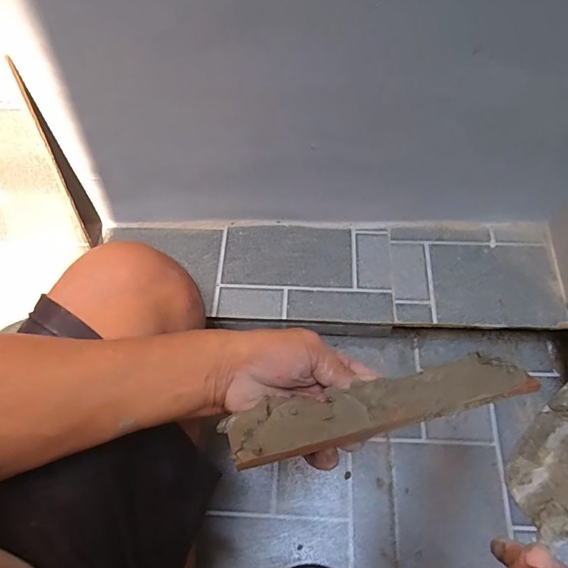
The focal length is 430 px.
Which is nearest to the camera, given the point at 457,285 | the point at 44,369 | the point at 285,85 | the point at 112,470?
the point at 44,369

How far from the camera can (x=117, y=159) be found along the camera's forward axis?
0.572 metres

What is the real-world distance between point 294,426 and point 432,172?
42.9cm

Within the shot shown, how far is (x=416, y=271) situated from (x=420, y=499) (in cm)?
31.3

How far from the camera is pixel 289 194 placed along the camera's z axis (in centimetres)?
64.6

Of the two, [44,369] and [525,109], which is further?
[525,109]

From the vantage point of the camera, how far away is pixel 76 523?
348mm

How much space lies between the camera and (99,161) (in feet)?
1.901

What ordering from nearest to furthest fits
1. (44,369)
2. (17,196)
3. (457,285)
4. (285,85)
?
(44,369) → (285,85) → (17,196) → (457,285)

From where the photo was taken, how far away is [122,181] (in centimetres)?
61.0

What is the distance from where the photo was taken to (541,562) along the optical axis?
0.276 meters

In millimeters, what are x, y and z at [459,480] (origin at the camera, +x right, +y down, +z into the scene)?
(233, 260, 574)

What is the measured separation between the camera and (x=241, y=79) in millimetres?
469

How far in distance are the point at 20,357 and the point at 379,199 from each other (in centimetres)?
50.9

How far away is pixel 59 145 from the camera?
0.553m

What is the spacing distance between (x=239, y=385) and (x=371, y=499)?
1.121ft

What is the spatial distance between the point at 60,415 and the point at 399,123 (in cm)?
48.1

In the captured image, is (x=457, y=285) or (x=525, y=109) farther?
(x=457, y=285)

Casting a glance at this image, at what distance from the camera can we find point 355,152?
22.89 inches

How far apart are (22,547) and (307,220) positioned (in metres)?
0.523

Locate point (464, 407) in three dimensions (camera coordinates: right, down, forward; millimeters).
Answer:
(139, 95, 333)

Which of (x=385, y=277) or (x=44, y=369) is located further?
(x=385, y=277)

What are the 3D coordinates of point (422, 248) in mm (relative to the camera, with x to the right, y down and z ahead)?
(213, -54, 666)
